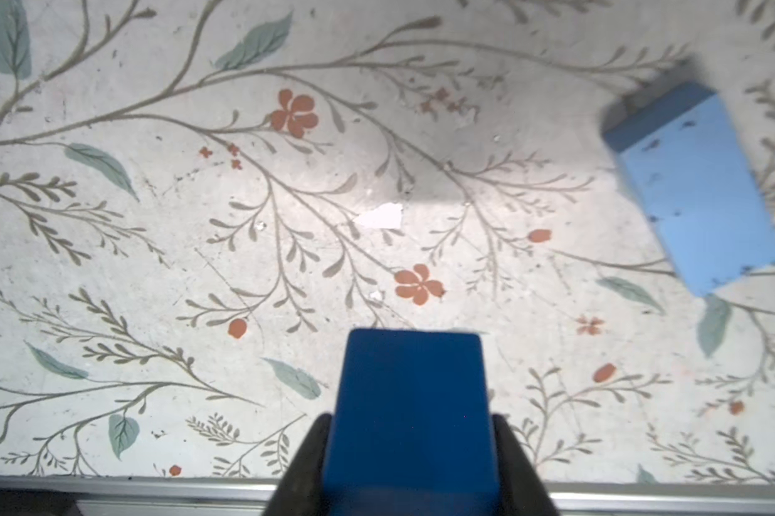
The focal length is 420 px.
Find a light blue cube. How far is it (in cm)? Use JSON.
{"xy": [682, 163], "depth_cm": 12.2}
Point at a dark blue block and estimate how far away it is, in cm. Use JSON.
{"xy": [411, 486], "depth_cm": 7.0}
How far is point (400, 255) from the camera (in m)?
0.157
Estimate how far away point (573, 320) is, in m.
0.166
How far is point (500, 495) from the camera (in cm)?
7.3
